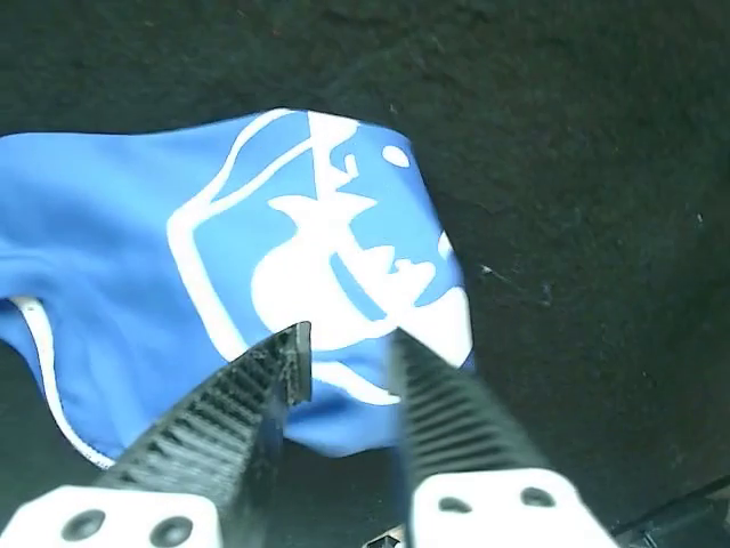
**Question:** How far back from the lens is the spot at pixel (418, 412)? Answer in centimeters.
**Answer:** 9.7

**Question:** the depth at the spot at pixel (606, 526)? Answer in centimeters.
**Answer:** 23.6

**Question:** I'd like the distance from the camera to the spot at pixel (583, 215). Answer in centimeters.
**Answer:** 22.4

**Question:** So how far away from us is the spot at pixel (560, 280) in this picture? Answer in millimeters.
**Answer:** 227

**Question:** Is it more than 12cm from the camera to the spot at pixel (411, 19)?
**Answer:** yes

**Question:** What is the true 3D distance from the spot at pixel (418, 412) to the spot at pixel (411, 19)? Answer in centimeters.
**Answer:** 18.2

